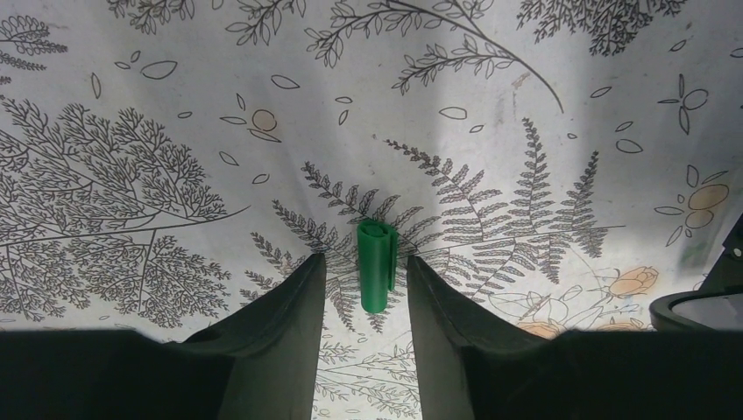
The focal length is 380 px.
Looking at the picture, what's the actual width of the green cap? approximately 0.5 in
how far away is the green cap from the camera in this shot approximately 5.3 in
